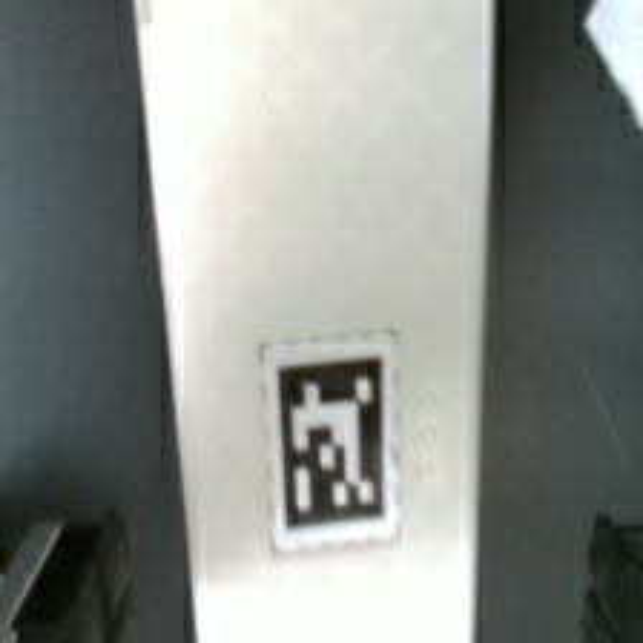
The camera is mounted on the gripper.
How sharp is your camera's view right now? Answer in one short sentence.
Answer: The view is blurry and low in detail.
Please estimate how far the spot at (147,578) lies from the point seen at (317,288). (Unit: centimeters) Tell me briefly.
Answer: About 7.9cm.
Order the spot at (423,35) and the spot at (529,153) by distance to the camera: which is closest? Tell me briefly.
Answer: Closer: the spot at (423,35)
Please compare the spot at (30,104) and the spot at (541,532) and say which is nearer to the camera. Answer in a sentence.
Answer: The spot at (30,104) is closer to the camera.
The spot at (147,578): how much farther than the point seen at (317,288)? (Unit: centimeters) Tell me briefly.
Answer: Around 4.4cm, I think.
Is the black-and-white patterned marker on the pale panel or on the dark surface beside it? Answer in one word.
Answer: Panel
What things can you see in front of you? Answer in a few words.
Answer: Pale panel, black-and-white square-patterned marker, dark surface, gripper fingers
